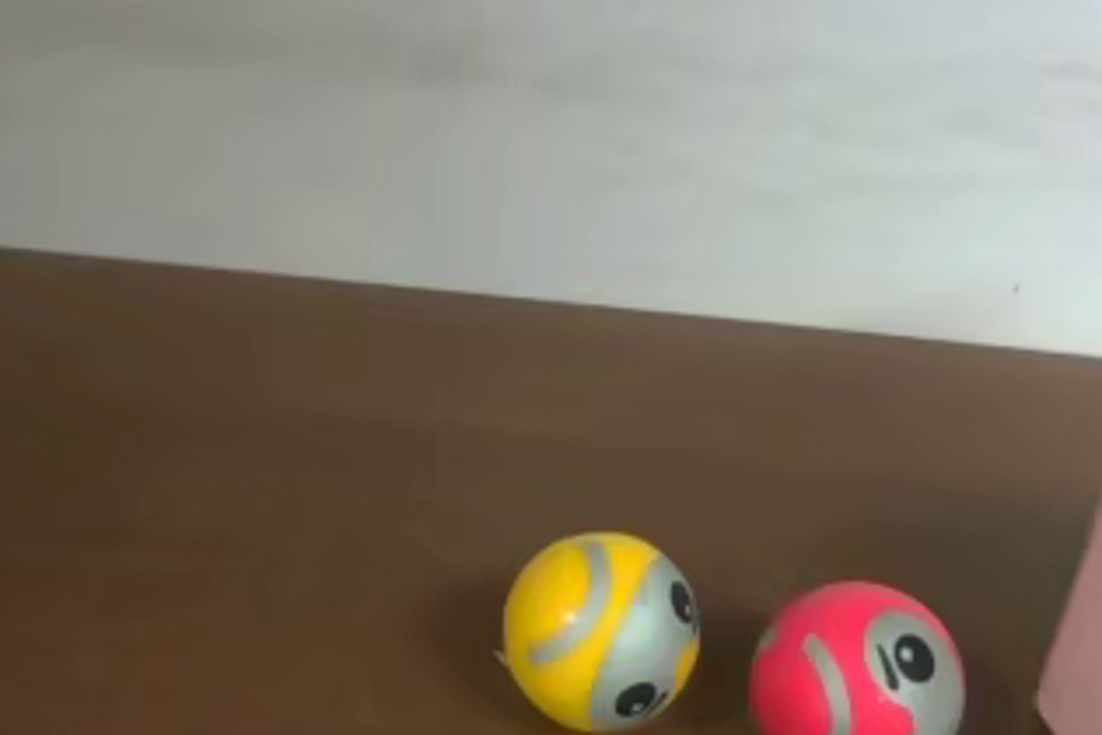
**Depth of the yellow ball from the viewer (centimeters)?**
31.9

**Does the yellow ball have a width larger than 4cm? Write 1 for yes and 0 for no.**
1

